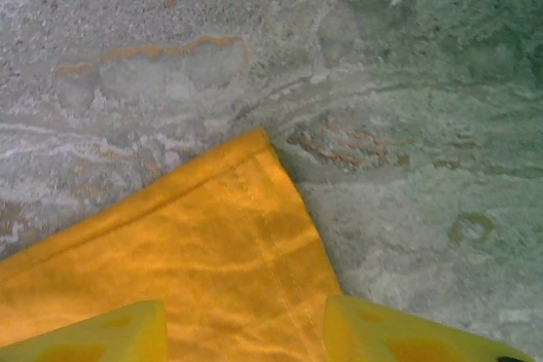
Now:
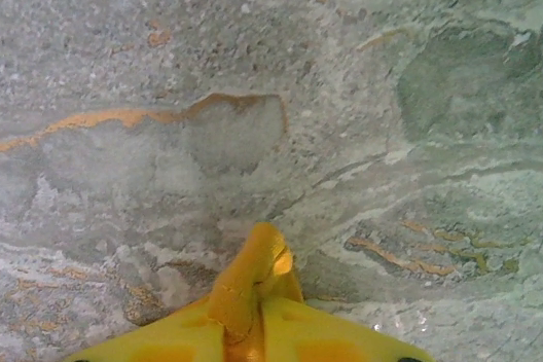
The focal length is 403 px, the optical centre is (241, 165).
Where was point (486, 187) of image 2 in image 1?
[381, 101]
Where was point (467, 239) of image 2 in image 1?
[370, 138]
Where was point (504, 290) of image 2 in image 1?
[400, 178]
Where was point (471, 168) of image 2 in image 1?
[370, 87]
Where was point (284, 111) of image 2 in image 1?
[245, 48]
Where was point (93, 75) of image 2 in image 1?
[131, 25]
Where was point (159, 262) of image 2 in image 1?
[166, 148]
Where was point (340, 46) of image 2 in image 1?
[280, 6]
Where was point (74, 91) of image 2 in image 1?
[119, 34]
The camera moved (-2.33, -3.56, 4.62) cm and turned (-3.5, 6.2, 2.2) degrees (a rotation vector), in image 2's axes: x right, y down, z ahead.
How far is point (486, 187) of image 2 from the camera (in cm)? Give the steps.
In image 1: (381, 101)
Lens distortion: small
With the camera's turn undone = (381, 101) rotated by (3.5, -6.2, -2.2) degrees = (332, 73)
Disparity in x = 332 − 486 = -154 px
Pixels from centre = 332 − 241 = 91 px
Depth = (focal length × move right − pixels from centre × move ahead) ÷ disparity = (403 × (-2.33) − 91 × 4.62) ÷ (-154) = (-938.99 − 420.42) ÷ (-154) = -1359.41 ÷ (-154) = 8.8 cm
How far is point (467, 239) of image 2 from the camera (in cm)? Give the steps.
In image 1: (370, 138)
Lens distortion: small
With the camera's turn undone = (370, 138) rotated by (3.5, -6.2, -2.2) degrees = (322, 110)
Disparity in x = 322 − 467 = -145 px
Pixels from centre = 322 − 241 = 81 px
Depth = (focal length × move right − pixels from centre × move ahead) ÷ disparity = (403 × (-2.33) − 81 × 4.62) ÷ (-145) = (-938.99 − 374.22) ÷ (-145) = -1313.21 ÷ (-145) = 9.1 cm
